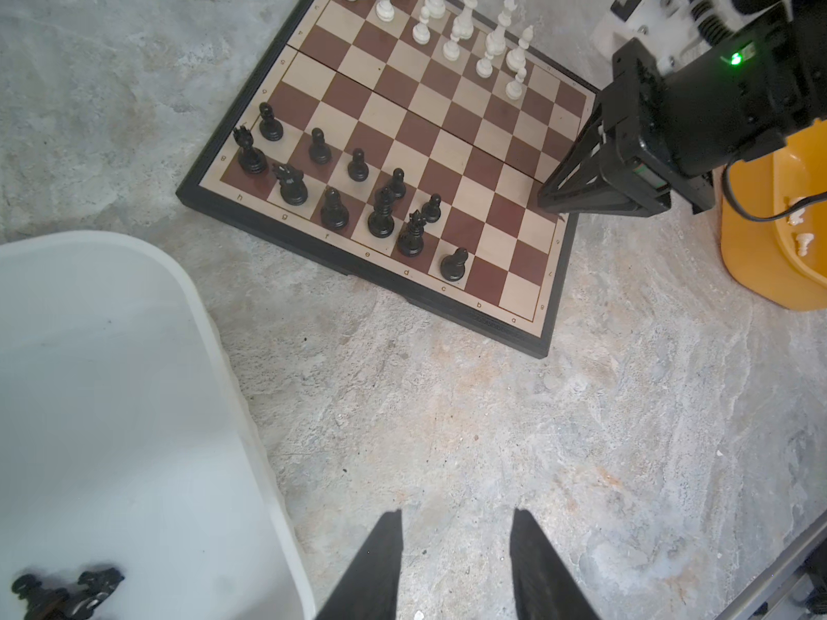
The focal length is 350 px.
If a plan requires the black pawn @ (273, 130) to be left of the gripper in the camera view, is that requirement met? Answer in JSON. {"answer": "yes"}
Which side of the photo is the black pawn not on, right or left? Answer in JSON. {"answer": "right"}
